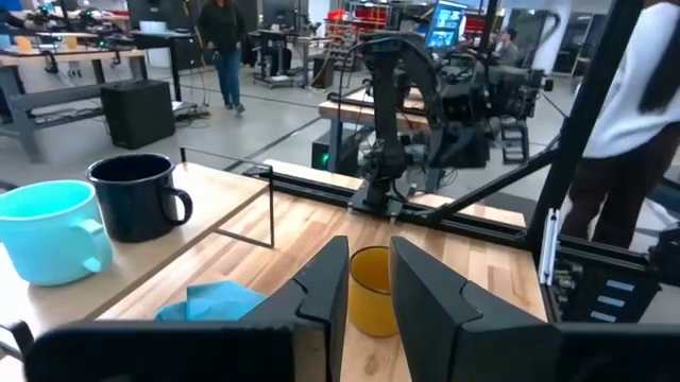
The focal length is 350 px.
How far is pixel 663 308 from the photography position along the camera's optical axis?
162.8 cm

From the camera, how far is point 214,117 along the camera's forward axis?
427.9 centimetres

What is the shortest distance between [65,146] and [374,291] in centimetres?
395.3

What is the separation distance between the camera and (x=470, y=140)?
0.531 meters

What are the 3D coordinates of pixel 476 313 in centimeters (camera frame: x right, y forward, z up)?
(2.4, 6.1, -2.1)

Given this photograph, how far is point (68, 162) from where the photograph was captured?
2998mm

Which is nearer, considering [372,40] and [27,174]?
[372,40]

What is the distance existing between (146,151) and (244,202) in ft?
10.740

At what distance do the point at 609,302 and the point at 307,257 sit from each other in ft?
2.168

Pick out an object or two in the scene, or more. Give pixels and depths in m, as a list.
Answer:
- black mug (135,196): 0.413 m
- small teal mug (48,230): 0.327 m

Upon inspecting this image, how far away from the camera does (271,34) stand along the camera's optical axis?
551.0 centimetres

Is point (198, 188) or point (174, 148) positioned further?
point (174, 148)

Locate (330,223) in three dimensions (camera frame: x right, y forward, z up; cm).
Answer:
(-2.7, 80.6, -6.9)

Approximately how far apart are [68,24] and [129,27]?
0.587m

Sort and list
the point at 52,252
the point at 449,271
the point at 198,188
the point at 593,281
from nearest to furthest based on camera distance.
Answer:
the point at 449,271, the point at 52,252, the point at 198,188, the point at 593,281

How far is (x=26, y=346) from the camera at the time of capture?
0.286 metres

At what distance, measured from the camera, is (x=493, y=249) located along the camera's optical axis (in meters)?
0.764

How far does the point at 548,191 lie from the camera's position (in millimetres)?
696
